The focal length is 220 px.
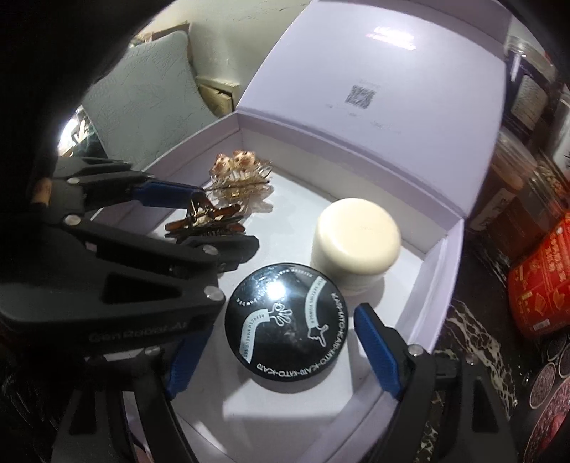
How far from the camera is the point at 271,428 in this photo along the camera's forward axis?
0.298 feet

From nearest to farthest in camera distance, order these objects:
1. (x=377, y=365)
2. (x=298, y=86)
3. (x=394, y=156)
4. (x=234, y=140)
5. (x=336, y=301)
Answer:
(x=377, y=365) < (x=336, y=301) < (x=394, y=156) < (x=298, y=86) < (x=234, y=140)

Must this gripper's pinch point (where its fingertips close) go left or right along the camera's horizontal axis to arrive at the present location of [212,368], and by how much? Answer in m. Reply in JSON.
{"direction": "left", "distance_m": 0.042}

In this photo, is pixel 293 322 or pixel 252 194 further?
pixel 252 194

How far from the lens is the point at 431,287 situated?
0.303 ft

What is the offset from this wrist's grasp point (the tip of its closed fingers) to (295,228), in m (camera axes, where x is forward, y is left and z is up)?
(0.026, -0.008, 0.049)

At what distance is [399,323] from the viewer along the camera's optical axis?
0.368 feet

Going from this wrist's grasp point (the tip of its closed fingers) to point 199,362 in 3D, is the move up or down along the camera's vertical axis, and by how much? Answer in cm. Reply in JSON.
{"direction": "down", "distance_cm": 3.2}

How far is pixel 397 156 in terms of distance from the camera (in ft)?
0.428

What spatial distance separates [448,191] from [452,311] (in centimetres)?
8.8

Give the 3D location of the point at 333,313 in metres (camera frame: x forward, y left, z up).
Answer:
(0.096, -0.023, -0.031)

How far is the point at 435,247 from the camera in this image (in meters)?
0.124

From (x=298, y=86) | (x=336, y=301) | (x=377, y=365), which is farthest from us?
(x=298, y=86)

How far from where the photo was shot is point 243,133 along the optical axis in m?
0.204

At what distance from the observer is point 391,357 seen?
0.220 ft

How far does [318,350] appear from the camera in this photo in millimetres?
89

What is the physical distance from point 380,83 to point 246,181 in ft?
0.455

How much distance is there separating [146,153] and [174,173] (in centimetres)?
61.0

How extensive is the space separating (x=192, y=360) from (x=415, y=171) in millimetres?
170

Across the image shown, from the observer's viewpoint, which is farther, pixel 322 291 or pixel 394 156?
pixel 394 156

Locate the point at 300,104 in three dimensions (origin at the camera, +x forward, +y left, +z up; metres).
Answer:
(0.154, -0.015, 0.118)

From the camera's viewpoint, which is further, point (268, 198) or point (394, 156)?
point (268, 198)

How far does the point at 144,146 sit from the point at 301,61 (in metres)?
0.674

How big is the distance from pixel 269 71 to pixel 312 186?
0.126 meters

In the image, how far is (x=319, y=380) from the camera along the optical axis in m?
0.105

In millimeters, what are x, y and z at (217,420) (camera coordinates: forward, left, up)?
(92, 38, -100)

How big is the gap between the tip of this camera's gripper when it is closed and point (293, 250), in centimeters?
3.8
